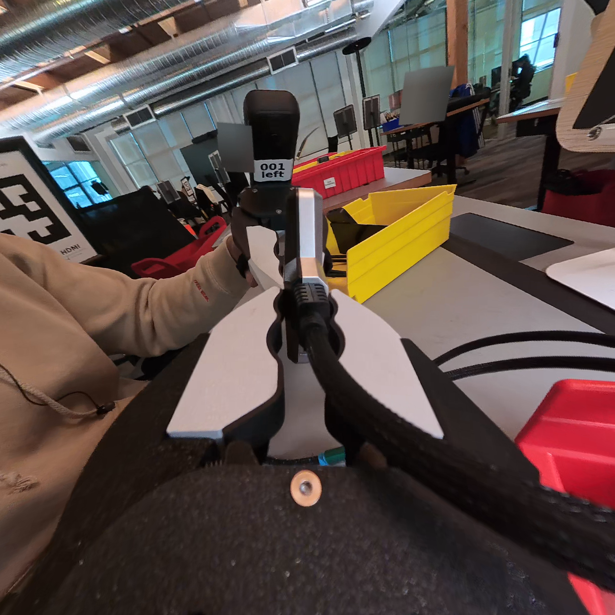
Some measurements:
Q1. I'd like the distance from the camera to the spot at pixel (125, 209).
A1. 43.9 in

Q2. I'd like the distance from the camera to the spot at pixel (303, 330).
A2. 3.9 in

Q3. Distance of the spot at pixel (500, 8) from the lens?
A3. 167.3 in

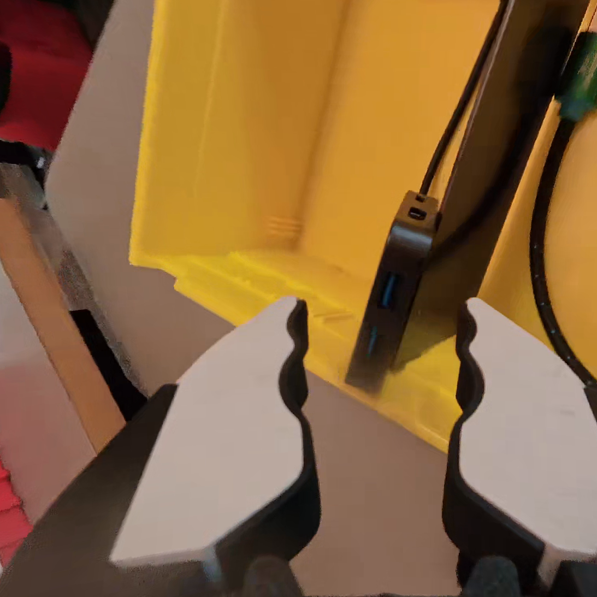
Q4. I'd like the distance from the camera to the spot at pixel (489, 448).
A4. 2.8 in

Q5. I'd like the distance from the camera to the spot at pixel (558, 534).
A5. 2.2 in

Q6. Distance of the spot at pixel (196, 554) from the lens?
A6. 2.5 in

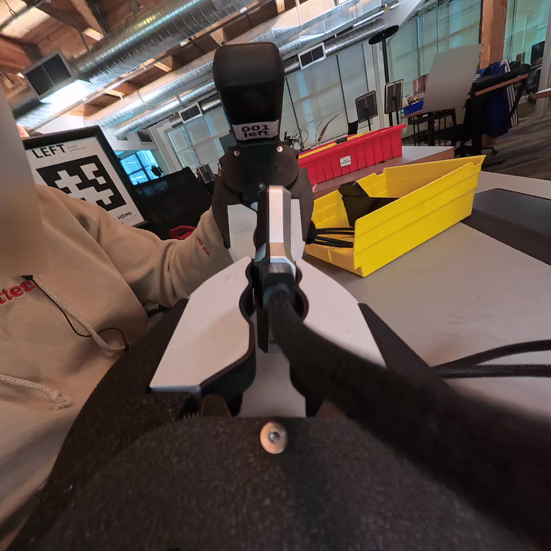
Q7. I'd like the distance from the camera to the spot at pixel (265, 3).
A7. 148.0 in

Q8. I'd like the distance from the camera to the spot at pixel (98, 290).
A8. 13.6 in

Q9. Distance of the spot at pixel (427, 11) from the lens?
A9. 186.2 in

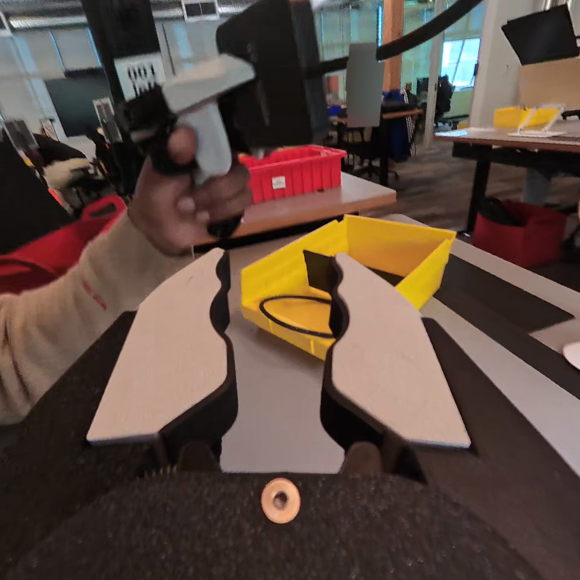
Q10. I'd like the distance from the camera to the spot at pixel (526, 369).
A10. 15.9 in

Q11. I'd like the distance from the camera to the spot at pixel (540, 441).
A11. 2.6 in

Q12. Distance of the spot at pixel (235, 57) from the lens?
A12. 6.2 in

